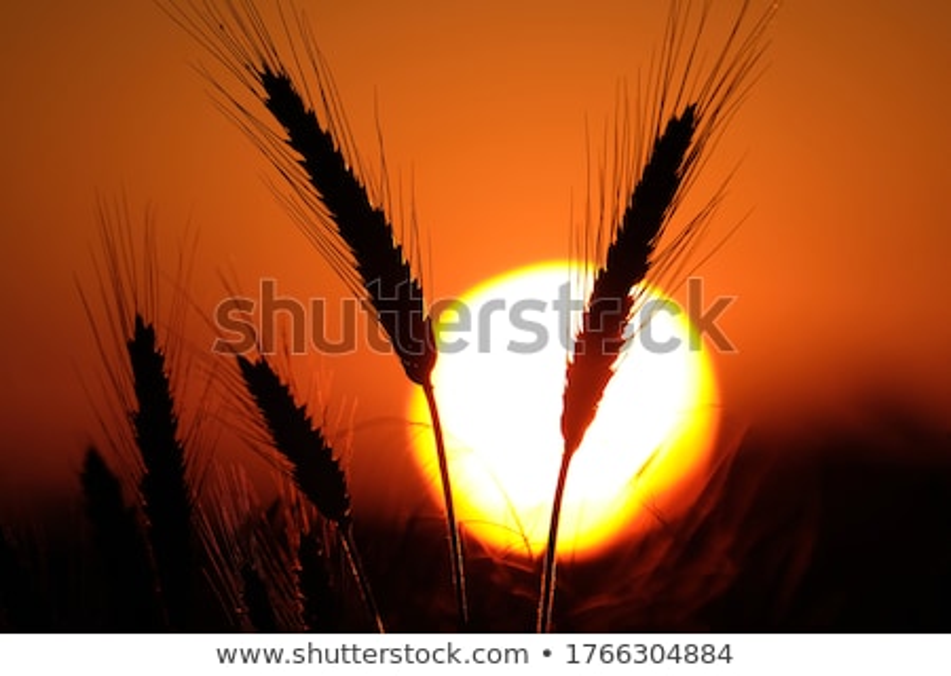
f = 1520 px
Set the gripper width for the barley ear at column 119, row 550: how wide is it (centimeters)? Number only.
1.3

